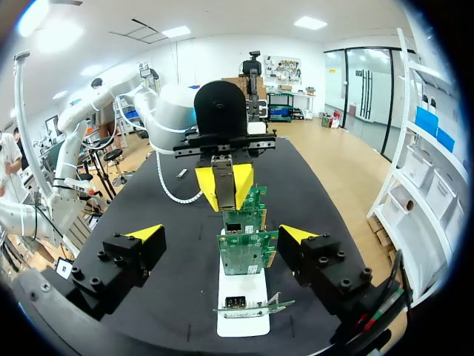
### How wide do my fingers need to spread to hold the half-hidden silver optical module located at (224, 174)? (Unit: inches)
I'd say 0.6 inches.

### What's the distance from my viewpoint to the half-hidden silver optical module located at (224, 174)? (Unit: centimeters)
About 12.3 centimeters from the camera.

